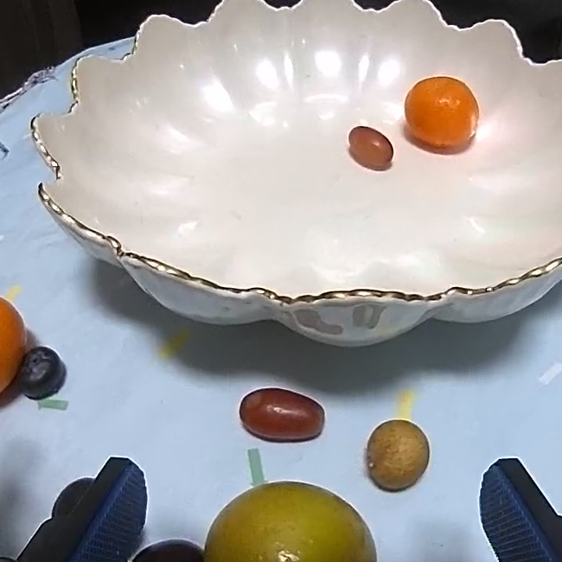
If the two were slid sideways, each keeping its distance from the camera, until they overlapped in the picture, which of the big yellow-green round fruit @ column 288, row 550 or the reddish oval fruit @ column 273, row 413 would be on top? the big yellow-green round fruit
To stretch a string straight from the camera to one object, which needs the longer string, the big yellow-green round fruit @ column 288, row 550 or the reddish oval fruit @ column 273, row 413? the reddish oval fruit
